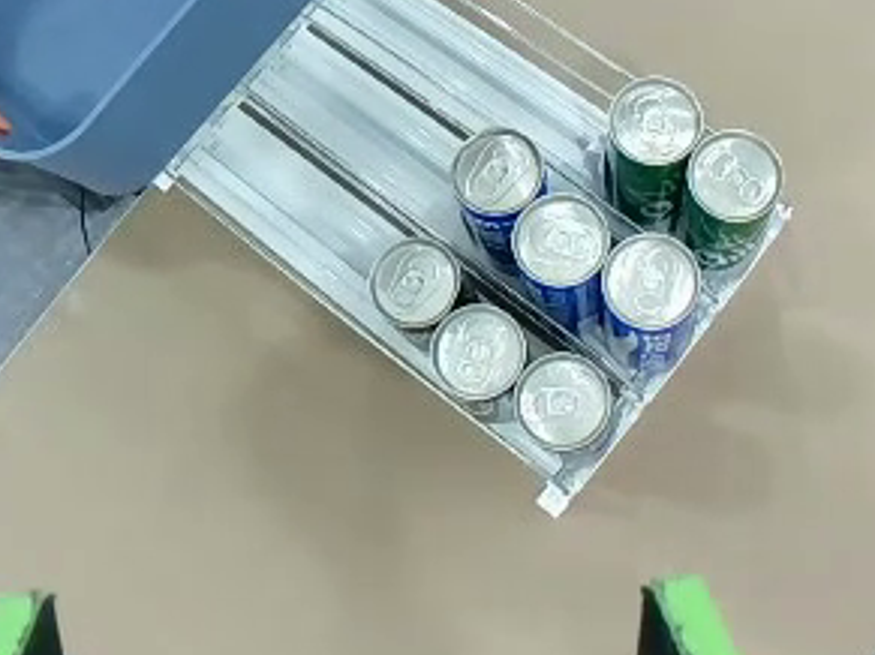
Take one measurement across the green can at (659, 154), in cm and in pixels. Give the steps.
Physical size ≈ 4.4 cm
Endpoints: (608, 141), (687, 162)
Size in the image = √((687 − 608)² + (162 − 141)²) = 82 px
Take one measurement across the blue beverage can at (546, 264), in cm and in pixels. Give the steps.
Physical size ≈ 4.6 cm
Endpoints: (515, 264), (602, 264)
Size in the image = 602 − 515 = 87 px
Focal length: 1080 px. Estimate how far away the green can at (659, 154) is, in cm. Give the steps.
Distance from the camera = focal length × physical size ÷ size in the image = 1080 × 4.4 ÷ 82 = 58.0 cm
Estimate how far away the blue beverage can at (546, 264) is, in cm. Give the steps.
Distance from the camera = focal length × physical size ÷ size in the image = 1080 × 4.6 ÷ 87 = 57.1 cm
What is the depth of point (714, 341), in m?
0.668
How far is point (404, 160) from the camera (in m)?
0.740
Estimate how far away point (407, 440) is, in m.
0.697
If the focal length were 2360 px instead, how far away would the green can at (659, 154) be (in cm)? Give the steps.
Distance from the camera = focal length × physical size ÷ size in the image = 2360 × 4.4 ÷ 82 = 126.6 cm
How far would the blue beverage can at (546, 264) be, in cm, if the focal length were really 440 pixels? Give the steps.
Distance from the camera = focal length × physical size ÷ size in the image = 440 × 4.6 ÷ 87 = 23.3 cm
